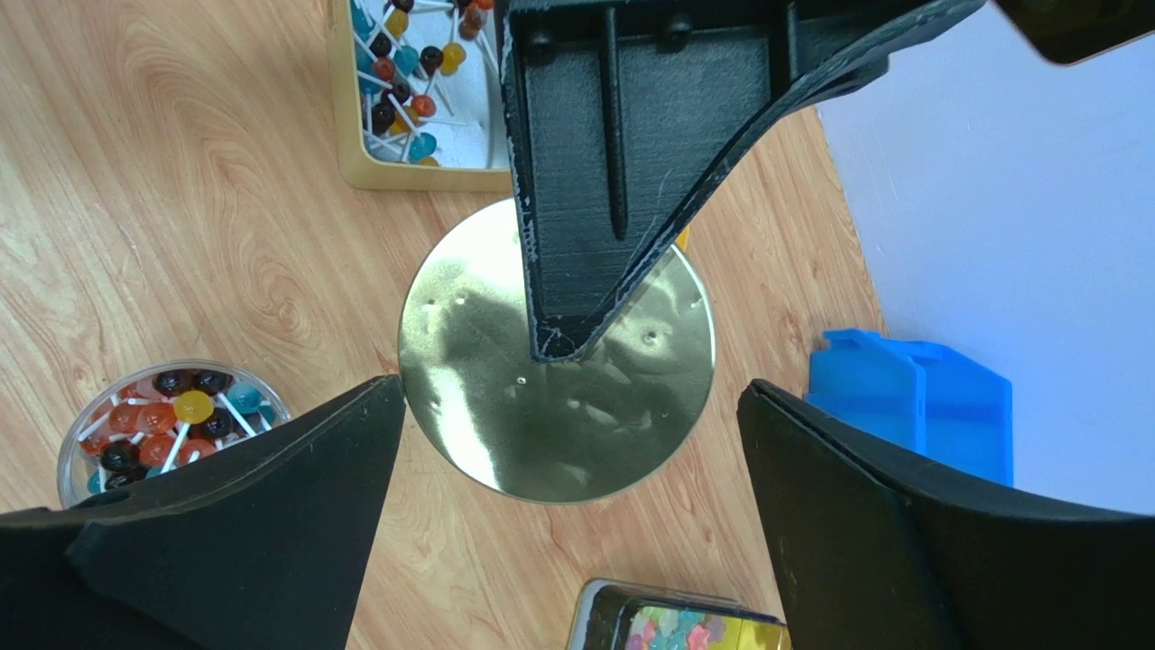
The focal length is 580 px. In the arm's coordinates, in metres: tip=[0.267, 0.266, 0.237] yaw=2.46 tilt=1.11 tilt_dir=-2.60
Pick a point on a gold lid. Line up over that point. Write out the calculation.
Gold lid: at (542, 421)
Spot straight below the gripper: (567, 390)
Gap right in the image ~ -0.006 m
Gap up in the image ~ -0.007 m
Image right, in the arm's axes = (cos(yaw), sin(yaw)) = (cos(2.46), sin(2.46)) = (-0.777, 0.630)
Image up, in the arm's axes = (-sin(yaw), cos(yaw)) = (-0.630, -0.777)
Move = gap right * image right + gap up * image up = -0.006 * (-0.777, 0.630) + (-0.007) * (-0.630, -0.777) = (0.009, 0.002) m
New position = tip + move = (0.267, 0.266) + (0.009, 0.002) = (0.276, 0.268) m
Length of the move = sqrt(0.009**2 + 0.002**2) = 0.009 m
Lined up already (within 0.02 m)? 0.009 < 0.02, so yes
